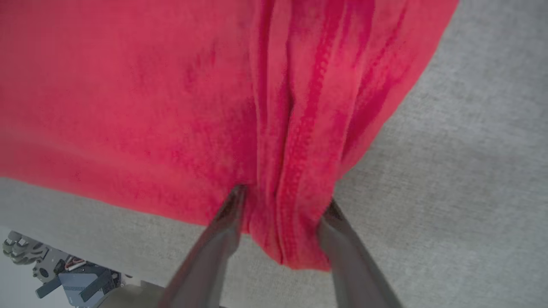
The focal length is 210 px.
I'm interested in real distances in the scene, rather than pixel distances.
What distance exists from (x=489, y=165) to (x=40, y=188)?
0.240m

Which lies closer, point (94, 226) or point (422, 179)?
point (422, 179)

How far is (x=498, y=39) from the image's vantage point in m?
0.071

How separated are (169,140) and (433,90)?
0.377ft

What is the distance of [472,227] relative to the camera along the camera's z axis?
0.309ft

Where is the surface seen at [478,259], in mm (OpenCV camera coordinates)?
(100, 44, 99)

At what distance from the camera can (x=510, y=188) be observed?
0.284 feet

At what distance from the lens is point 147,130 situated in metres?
0.102

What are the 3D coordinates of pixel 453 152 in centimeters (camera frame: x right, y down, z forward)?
(7.4, -0.7, 8.5)

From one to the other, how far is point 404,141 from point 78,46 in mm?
153

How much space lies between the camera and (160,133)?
10.2 cm

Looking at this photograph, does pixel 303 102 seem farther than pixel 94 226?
No

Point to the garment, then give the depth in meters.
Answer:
(129, 107), 0.101 meters

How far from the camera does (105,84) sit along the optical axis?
0.326 feet

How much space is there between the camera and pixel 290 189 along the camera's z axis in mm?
90

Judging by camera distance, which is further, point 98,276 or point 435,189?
point 98,276

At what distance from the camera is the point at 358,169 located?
0.303 ft

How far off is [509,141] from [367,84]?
0.063 metres
